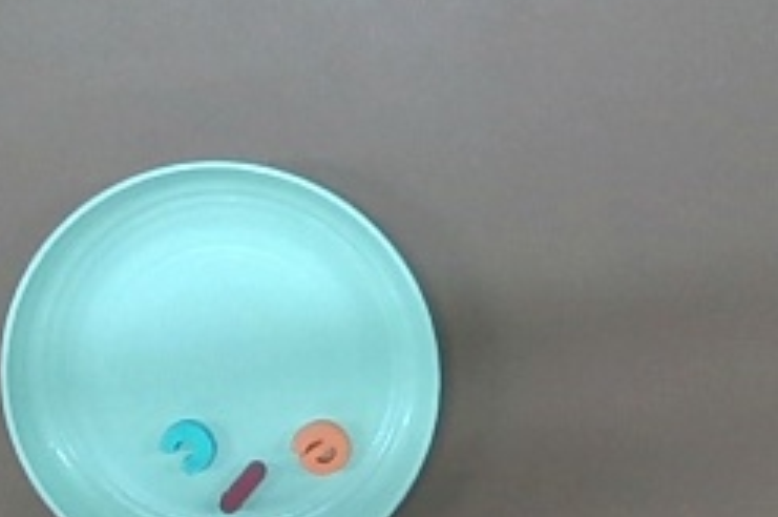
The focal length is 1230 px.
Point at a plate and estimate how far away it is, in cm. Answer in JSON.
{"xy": [209, 310], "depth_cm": 56.6}
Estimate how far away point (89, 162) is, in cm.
55.9
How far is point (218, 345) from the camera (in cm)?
56.8
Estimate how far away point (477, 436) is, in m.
0.582
